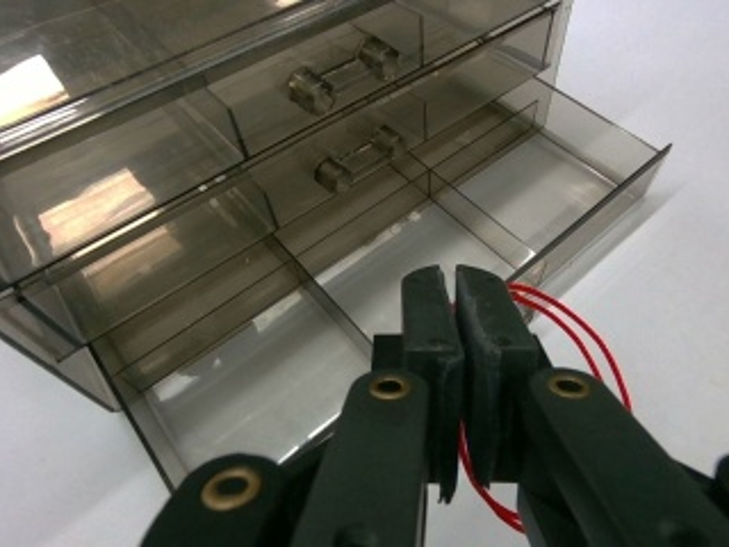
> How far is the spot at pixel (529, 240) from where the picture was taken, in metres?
Estimated at 0.218 m.
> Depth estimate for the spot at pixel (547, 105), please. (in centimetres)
I'd say 24.0 cm.
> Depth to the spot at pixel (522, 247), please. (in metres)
It's about 0.209 m away.
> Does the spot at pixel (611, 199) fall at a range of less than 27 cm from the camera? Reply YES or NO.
YES
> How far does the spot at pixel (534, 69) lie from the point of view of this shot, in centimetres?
The depth is 22.2 cm.
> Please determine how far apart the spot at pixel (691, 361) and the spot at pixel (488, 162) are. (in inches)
It's about 5.1 in.
